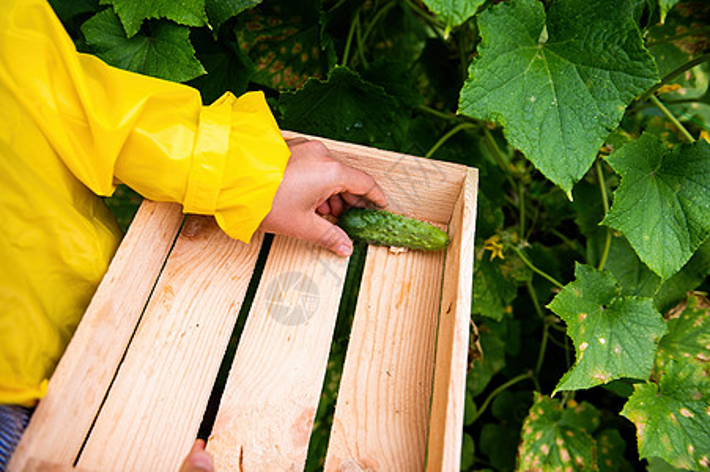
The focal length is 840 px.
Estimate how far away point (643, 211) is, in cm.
72.8
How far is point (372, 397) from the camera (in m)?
0.687
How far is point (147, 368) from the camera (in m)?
0.671
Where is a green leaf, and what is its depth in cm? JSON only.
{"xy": [606, 331], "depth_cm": 74.4}
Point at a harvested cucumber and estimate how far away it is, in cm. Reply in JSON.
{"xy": [391, 230], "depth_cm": 74.5}
